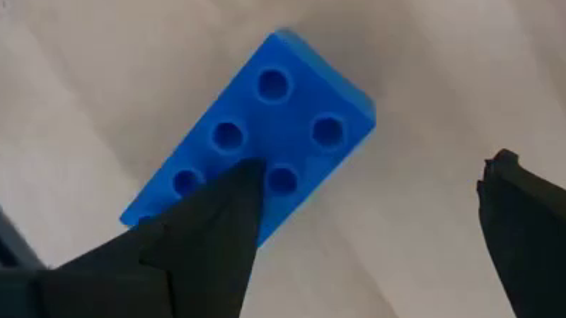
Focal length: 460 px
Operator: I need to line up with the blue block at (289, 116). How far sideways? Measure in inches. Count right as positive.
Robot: -0.7
